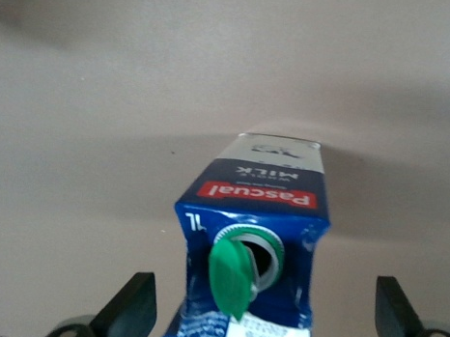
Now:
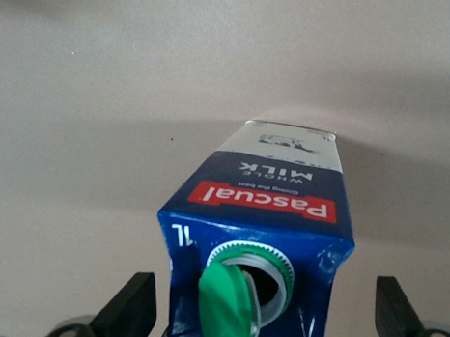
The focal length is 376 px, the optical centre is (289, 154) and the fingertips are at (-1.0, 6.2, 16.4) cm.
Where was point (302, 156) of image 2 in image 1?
[289, 161]
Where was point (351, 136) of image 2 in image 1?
[334, 145]
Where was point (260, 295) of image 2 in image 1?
[257, 264]
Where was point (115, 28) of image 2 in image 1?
[120, 55]
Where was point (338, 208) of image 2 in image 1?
[318, 198]
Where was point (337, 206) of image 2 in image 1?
[317, 196]
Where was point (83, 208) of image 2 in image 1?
[91, 218]
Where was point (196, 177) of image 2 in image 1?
[202, 178]
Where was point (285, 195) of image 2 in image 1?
[275, 190]
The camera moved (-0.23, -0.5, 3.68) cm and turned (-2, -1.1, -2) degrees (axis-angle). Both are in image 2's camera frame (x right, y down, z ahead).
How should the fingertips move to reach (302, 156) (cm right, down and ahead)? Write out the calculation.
In image 1: (289, 161)
Lens distortion: small
Corrected for the turn = (289, 161) rotated by (2, 1.1, 2) degrees = (296, 148)
Parallax in y = 148 - 156 = -8 px, too small to triangulate
Depth by eye: about 22.2 cm
Right of the camera = (x - centre x) * depth / focal length = (302 - 289) * 22.2 / 376 = 0.8 cm
Down from the camera = (y - centre y) * depth / focal length = (156 - 154) * 22.2 / 376 = 0.1 cm
Offset = (right, down, depth) - fingertips = (0.8, 0.1, 22.2) - (-1.0, 6.2, 16.4) = (1.8, -6.1, 5.8) cm
Is that point where the fingertips would close? no
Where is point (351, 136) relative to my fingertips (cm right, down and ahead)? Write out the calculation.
In image 1: (334, 145)
Lens distortion: small, but the shift is too small to rely on once the turn is undone
Depth by eye: about 31.2 cm
Right of the camera = (x - centre x) * depth / focal length = (351 - 289) * 31.2 / 376 = 5.1 cm
Down from the camera = (y - centre y) * depth / focal length = (136 - 154) * 31.2 / 376 = -1.5 cm
Offset = (right, down, depth) - fingertips = (5.1, -1.5, 31.2) - (-1.0, 6.2, 16.4) = (6.1, -7.7, 14.8) cm
Is that point where the fingertips would close? no
